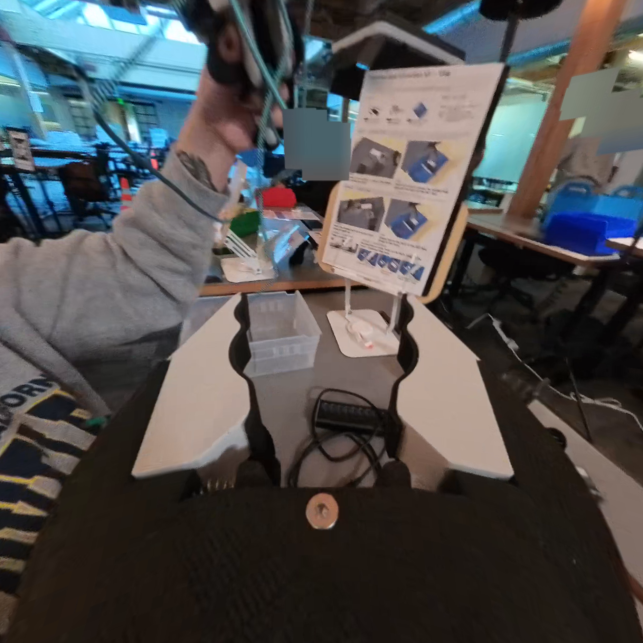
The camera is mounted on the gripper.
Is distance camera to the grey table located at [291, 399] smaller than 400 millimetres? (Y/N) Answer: N
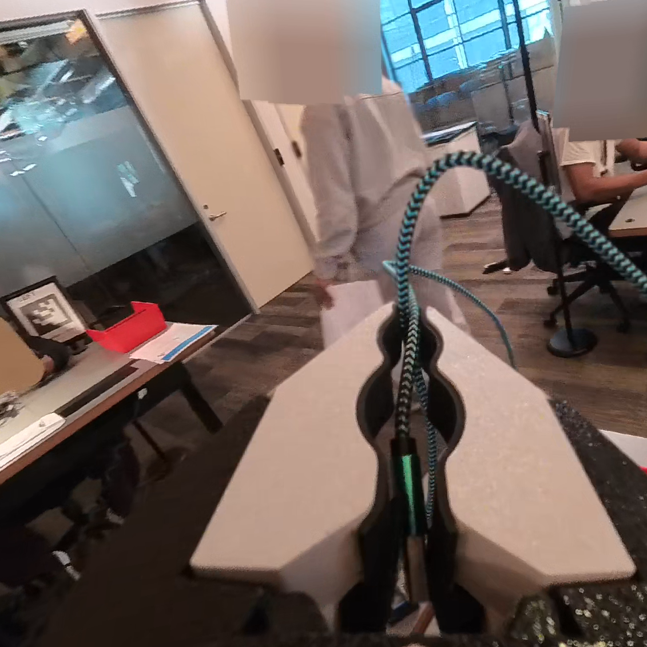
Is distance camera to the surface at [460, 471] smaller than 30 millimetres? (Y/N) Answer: N
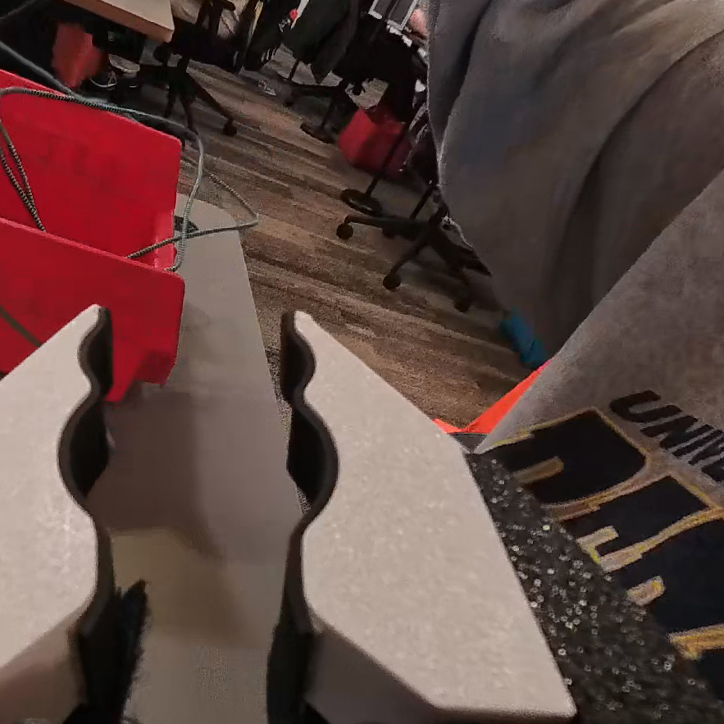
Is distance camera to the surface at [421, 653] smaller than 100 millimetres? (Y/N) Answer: Y
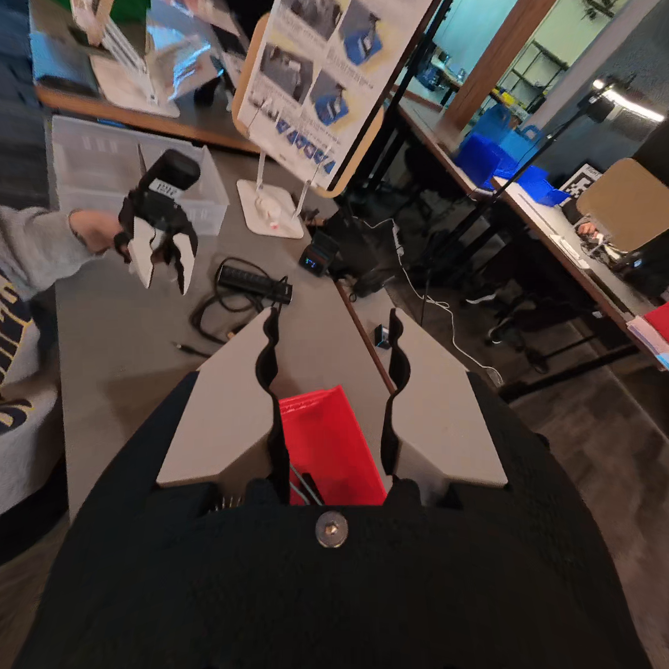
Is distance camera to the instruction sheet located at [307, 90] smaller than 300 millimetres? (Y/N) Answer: N
